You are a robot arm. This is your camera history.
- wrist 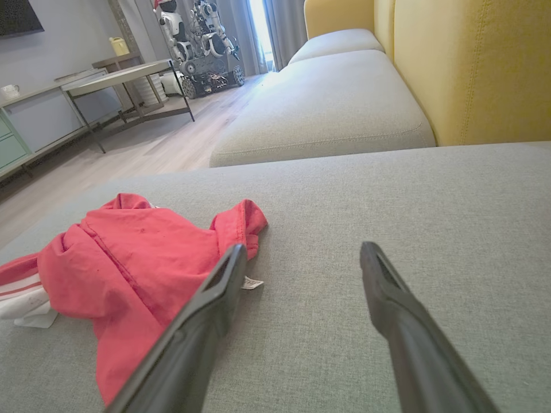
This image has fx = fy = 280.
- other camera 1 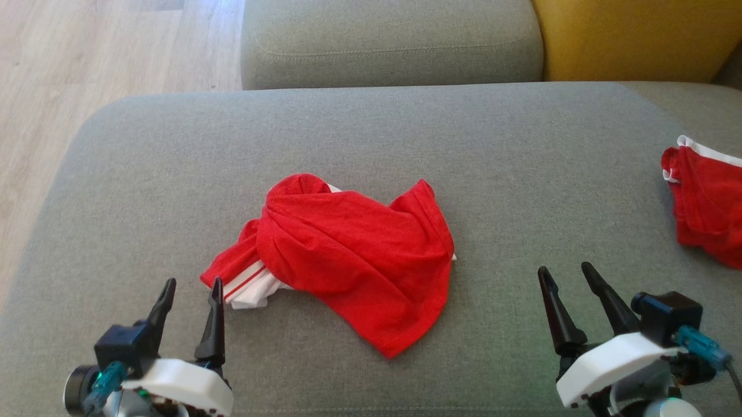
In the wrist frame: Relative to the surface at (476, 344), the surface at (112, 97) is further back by 254.8 centimetres.
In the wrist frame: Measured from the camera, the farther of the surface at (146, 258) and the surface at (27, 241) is the surface at (27, 241).
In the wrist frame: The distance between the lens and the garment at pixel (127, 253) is 27.6 centimetres.
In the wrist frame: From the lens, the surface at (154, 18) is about 357.0 centimetres away.
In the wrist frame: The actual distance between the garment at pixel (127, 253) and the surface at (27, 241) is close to 35.5 centimetres.
